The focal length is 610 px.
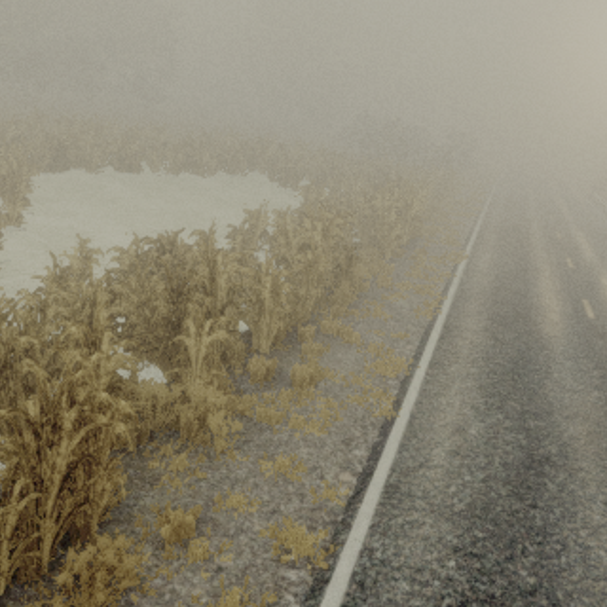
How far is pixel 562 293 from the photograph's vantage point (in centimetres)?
1670

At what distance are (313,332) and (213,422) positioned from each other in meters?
4.23

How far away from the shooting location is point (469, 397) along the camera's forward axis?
32.6 feet

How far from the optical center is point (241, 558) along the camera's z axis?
6.52 metres

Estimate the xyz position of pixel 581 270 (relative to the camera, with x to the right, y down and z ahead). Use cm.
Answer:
(967, -114, 1990)

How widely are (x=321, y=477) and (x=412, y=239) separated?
49.7 feet

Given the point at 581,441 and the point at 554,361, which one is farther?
the point at 554,361

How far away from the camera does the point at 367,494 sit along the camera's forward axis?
24.4 feet

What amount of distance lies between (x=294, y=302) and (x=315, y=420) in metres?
3.73

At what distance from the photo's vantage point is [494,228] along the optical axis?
25.6 metres

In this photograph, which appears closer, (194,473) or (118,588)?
(118,588)

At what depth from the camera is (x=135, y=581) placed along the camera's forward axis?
239 inches

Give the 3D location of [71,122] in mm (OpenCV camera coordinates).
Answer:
(-10549, -8531, 29197)

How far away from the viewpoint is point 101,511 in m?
6.72

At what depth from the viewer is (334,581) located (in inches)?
241

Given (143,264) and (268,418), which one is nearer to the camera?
(268,418)

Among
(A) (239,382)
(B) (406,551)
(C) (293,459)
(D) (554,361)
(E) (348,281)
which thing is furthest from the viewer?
(E) (348,281)

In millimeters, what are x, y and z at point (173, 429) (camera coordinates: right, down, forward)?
(-1630, 1604, 8561)

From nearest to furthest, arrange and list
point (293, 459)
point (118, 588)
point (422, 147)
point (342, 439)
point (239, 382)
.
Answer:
point (118, 588) → point (293, 459) → point (342, 439) → point (239, 382) → point (422, 147)
